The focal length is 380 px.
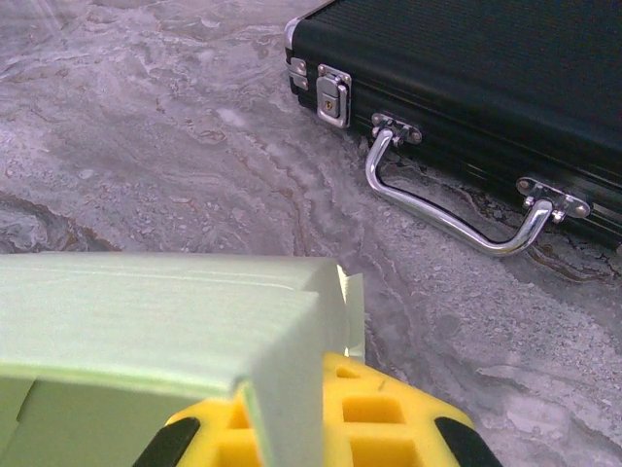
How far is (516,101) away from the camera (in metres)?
0.189

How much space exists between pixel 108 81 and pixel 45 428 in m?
0.303

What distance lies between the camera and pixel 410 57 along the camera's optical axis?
0.219 m

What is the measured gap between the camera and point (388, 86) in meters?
0.222

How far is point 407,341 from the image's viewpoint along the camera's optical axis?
0.596ft

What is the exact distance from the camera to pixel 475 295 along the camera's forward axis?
194 mm

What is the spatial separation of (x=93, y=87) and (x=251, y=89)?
0.151 metres

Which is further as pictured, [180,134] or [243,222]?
[180,134]

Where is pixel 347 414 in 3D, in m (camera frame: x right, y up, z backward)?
(0.007, -0.034, -0.071)

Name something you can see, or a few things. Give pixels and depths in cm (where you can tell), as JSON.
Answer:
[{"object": "chrome handle", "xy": [437, 219], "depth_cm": 21.5}, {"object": "box", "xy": [146, 311]}]

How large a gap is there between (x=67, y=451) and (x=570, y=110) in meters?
0.276

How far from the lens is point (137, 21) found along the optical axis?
1.405 ft

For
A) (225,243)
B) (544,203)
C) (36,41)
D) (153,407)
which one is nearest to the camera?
(153,407)

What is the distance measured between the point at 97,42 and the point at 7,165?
0.632 feet

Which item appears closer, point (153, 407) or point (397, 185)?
point (153, 407)

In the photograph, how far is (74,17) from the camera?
1.473ft

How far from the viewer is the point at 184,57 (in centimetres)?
36.8

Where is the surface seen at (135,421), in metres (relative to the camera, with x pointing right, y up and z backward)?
(-0.078, -0.082, -0.165)
